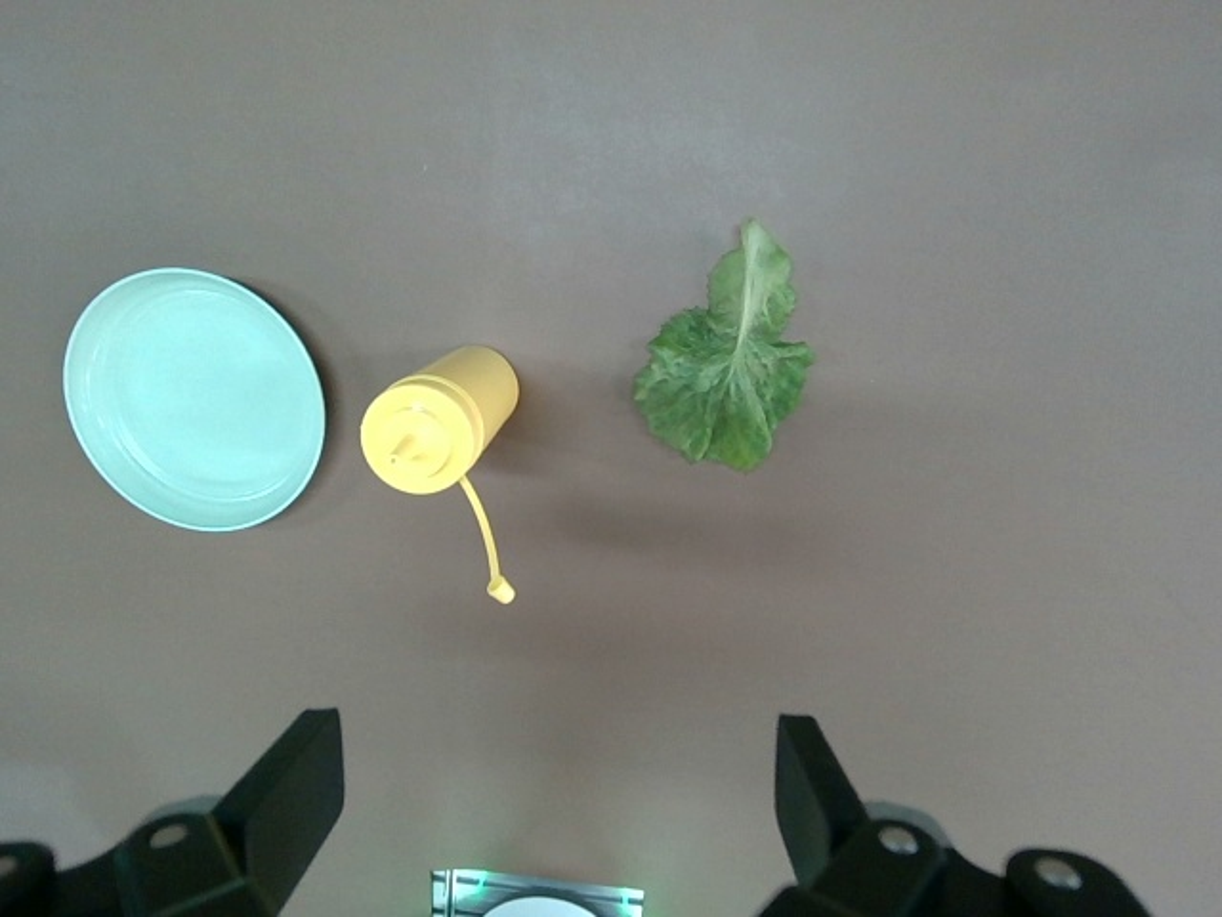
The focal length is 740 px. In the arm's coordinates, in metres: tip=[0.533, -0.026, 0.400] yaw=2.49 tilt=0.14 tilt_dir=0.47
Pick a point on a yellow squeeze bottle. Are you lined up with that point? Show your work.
Yellow squeeze bottle: at (430, 425)
Where the gripper would land: (629, 410)
Gap right in the image ≈ -0.098 m
Gap up in the image ≈ 0.023 m (measured in the arm's xy plane; from this camera angle, the point appears below the landing spot)
Image right, in the arm's axes = (cos(yaw), sin(yaw)) = (cos(2.49), sin(2.49)) = (-0.795, 0.606)
Image up, in the arm's axes = (-sin(yaw), cos(yaw)) = (-0.606, -0.795)
Move = gap right * image right + gap up * image up = -0.098 * (-0.795, 0.606) + 0.023 * (-0.606, -0.795) = (0.064, -0.078) m
New position = tip + move = (0.533, -0.026) + (0.064, -0.078) = (0.597, -0.104) m
Length of the move = sqrt(0.064^2 + (-0.078)^2) = 0.101 m
Lined up (within 0.02 m)? 0.101 >= 0.02, so no
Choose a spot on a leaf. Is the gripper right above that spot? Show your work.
Leaf: at (722, 381)
Where the gripper would land: (629, 410)
Gap right in the image ≈ 0.067 m
Gap up in the image ≈ 0.024 m
Image right, in the arm's axes = (cos(yaw), sin(yaw)) = (cos(2.49), sin(2.49)) = (-0.795, 0.606)
Image up, in the arm's axes = (-sin(yaw), cos(yaw)) = (-0.606, -0.795)
Move = gap right * image right + gap up * image up = 0.067 * (-0.795, 0.606) + 0.024 * (-0.606, -0.795) = (-0.068, 0.022) m
New position = tip + move = (0.533, -0.026) + (-0.068, 0.022) = (0.465, -0.004) m
Length of the move = sqrt((-0.068)^2 + 0.022^2) = 0.071 m
Lined up (within 0.02 m)? 0.071 >= 0.02, so no
